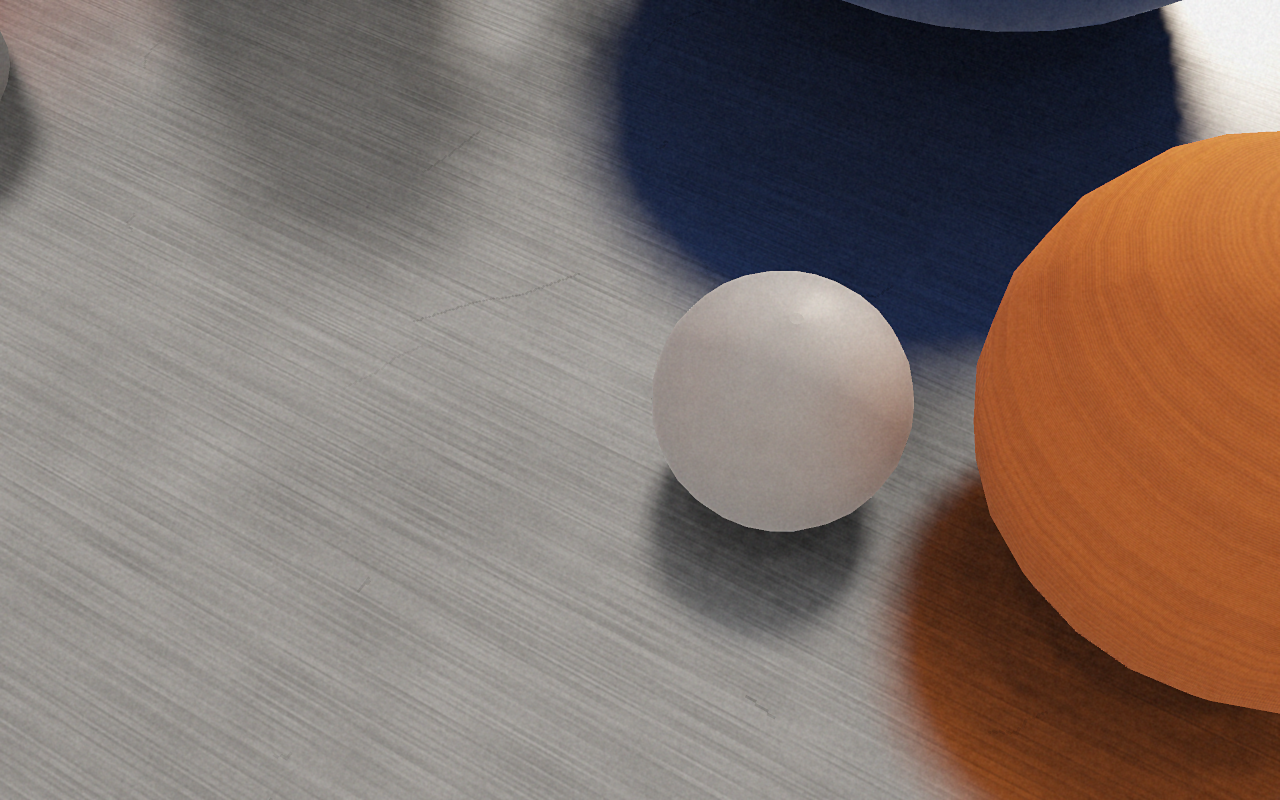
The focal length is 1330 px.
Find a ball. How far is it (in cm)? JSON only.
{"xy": [782, 400], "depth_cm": 18.3}
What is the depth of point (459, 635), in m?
0.201
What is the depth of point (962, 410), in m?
0.227
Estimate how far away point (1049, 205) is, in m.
0.256
